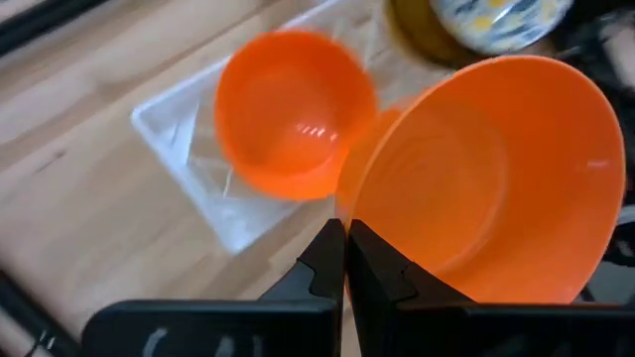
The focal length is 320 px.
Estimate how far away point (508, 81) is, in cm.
12.6
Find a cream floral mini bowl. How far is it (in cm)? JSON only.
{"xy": [506, 29], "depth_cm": 24.8}
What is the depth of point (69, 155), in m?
0.361
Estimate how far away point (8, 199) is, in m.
0.345
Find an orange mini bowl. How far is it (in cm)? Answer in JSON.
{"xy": [296, 105], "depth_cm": 25.7}
